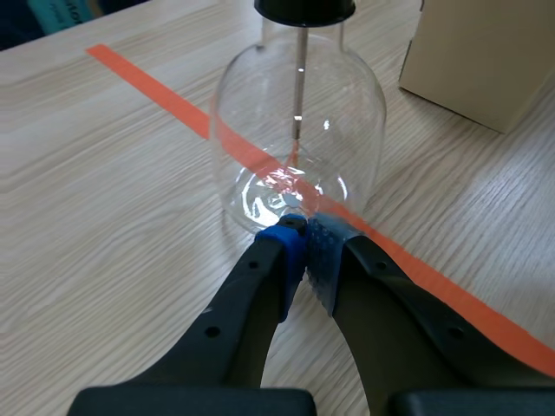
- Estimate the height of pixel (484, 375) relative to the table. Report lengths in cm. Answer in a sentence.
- Pixel (484, 375) is 10.9 cm above the table.
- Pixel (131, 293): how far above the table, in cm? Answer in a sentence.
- Measured up from the table, pixel (131, 293) is at 0.0 cm.
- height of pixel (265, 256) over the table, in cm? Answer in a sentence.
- Pixel (265, 256) is 8.6 cm above the table.
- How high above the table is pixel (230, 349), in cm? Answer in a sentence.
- Pixel (230, 349) is 10.5 cm above the table.
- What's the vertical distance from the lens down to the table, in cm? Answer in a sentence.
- The lens's height over the table is 17.0 cm.
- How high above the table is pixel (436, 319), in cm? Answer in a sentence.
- Measured up from the table, pixel (436, 319) is at 10.0 cm.
